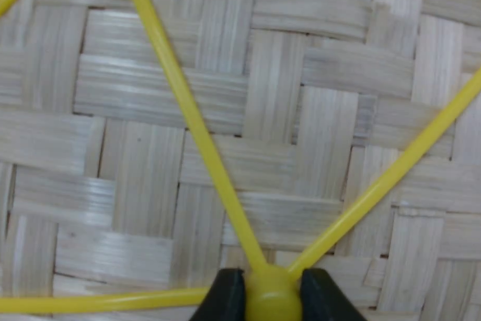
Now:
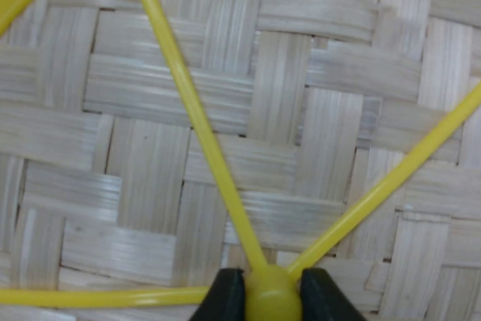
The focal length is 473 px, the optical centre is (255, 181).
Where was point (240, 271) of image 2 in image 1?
on the gripper
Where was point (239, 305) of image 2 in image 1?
on the gripper
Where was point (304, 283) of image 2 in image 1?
on the gripper
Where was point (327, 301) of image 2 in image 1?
on the gripper
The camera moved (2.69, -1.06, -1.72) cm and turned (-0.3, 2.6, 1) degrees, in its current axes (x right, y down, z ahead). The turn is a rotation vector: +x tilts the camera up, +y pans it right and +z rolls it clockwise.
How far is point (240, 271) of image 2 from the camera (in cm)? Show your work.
In image 1: it moves with the camera, so can't triangulate
Depth ≈ 11.4 cm
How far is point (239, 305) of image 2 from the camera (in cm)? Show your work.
In image 1: it moves with the camera, so can't triangulate
Depth ≈ 9.8 cm
